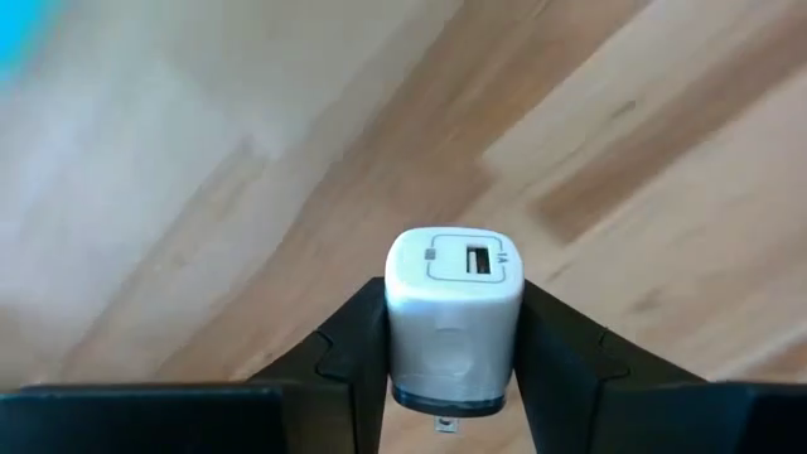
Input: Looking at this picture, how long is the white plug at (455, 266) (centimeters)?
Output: 4.3cm, roughly.
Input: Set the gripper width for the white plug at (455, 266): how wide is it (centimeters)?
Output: 2.7cm
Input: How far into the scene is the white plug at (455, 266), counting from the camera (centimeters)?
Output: About 8.8cm from the camera.
